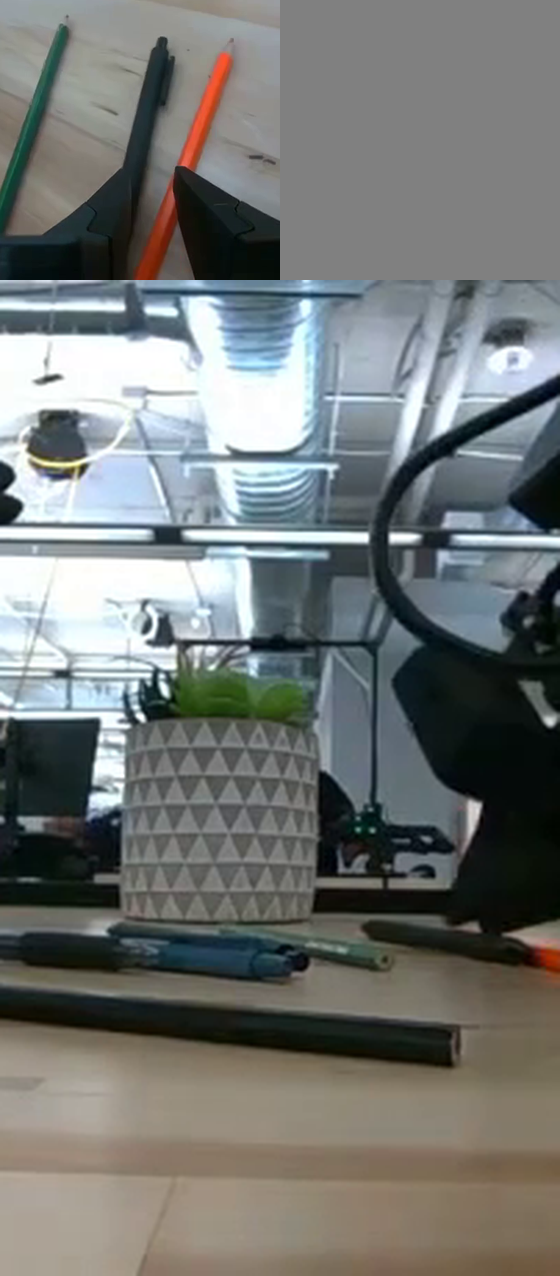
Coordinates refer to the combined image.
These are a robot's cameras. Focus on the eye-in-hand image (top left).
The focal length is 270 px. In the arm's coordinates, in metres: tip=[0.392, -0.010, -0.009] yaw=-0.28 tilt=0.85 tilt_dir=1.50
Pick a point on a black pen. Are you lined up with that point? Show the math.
Black pen: pixel (147, 113)
Where the gripper would land if lowered vertically: (158, 184)
Error right in the image ≈ -0.003 m
Error up in the image ≈ 0.035 m
Image right, in the arm's axes = (cos(yaw), sin(yaw)) = (cos(-0.28), sin(-0.28)) = (0.961, -0.276)
Image up, in the arm's axes = (-sin(yaw), cos(yaw)) = (0.276, 0.961)
Move = error right · image right + error up · image up = -0.003 · (0.961, -0.276) + 0.035 · (0.276, 0.961) = (0.007, 0.034) m
Goal = tip + move = (0.392, -0.010) + (0.007, 0.034) = (0.399, 0.024) m
Distance to move = √(0.007² + 0.034²) = 0.035 m
Lined up (within 0.02 m)? 0.035 ≥ 0.02, so no
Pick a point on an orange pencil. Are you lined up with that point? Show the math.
Orange pencil: pixel (197, 128)
Where the gripper would land if lowered vertically: (158, 184)
Error right in the image ≈ 0.020 m
Error up in the image ≈ 0.024 m
Image right, in the arm's axes = (cos(yaw), sin(yaw)) = (cos(-0.28), sin(-0.28)) = (0.961, -0.276)
Image up, in the arm's axes = (-sin(yaw), cos(yaw)) = (0.276, 0.961)
Move = error right · image right + error up · image up = 0.020 · (0.961, -0.276) + 0.024 · (0.276, 0.961) = (0.026, 0.018) m
Goal = tip + move = (0.392, -0.010) + (0.026, 0.018) = (0.418, 0.008) m
Distance to move = √(0.026² + 0.018²) = 0.032 m
Lined up (within 0.02 m)? 0.032 ≥ 0.02, so no
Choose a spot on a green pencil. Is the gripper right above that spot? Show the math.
Green pencil: pixel (29, 128)
Where the gripper would land if lowered vertically: (158, 184)
Error right in the image ≈ -0.068 m
Error up in the image ≈ 0.034 m
Image right, in the arm's axes = (cos(yaw), sin(yaw)) = (cos(-0.28), sin(-0.28)) = (0.961, -0.276)
Image up, in the arm's axes = (-sin(yaw), cos(yaw)) = (0.276, 0.961)
Move = error right · image right + error up · image up = -0.068 · (0.961, -0.276) + 0.034 · (0.276, 0.961) = (-0.056, 0.051) m
Goal = tip + move = (0.392, -0.010) + (-0.056, 0.051) = (0.336, 0.041) m
Distance to move = √((-0.056)² + 0.051²) = 0.076 m
Lined up (within 0.02 m)? 0.076 ≥ 0.02, so no
